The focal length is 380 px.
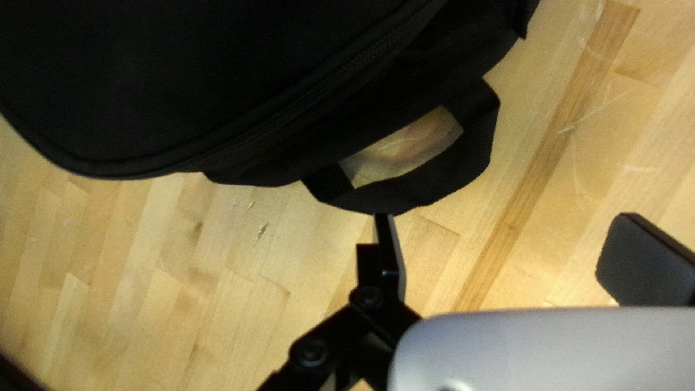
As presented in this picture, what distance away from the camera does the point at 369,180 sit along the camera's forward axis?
24.5 centimetres

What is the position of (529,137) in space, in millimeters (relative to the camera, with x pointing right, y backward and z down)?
(103, -214, -37)

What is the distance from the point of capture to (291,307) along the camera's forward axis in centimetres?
26.7

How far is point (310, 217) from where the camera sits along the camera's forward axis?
25.9 cm

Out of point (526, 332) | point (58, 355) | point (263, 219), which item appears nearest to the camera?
point (526, 332)

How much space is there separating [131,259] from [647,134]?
0.36 meters

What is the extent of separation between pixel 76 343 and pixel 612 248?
0.40 meters

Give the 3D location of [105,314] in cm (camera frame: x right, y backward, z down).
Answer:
(-20.3, -32.2, 9.4)

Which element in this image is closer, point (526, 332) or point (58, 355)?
point (526, 332)

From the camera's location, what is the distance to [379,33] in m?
0.14

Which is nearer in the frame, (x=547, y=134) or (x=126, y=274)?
(x=547, y=134)

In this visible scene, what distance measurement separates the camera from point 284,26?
141 millimetres

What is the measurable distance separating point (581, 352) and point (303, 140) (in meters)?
0.18

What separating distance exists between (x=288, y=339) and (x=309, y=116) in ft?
0.56

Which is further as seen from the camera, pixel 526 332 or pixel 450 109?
pixel 450 109

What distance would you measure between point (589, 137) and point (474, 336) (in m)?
0.18

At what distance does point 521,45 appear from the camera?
0.21 metres

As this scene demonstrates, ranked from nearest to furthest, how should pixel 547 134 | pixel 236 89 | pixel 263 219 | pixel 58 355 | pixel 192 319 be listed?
pixel 236 89
pixel 547 134
pixel 263 219
pixel 192 319
pixel 58 355

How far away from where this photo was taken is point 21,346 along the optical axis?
0.36 meters

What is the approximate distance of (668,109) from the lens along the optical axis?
0.632ft

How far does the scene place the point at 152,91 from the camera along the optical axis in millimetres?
154

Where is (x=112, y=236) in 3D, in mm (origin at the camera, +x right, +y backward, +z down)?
(-193, -315, 28)
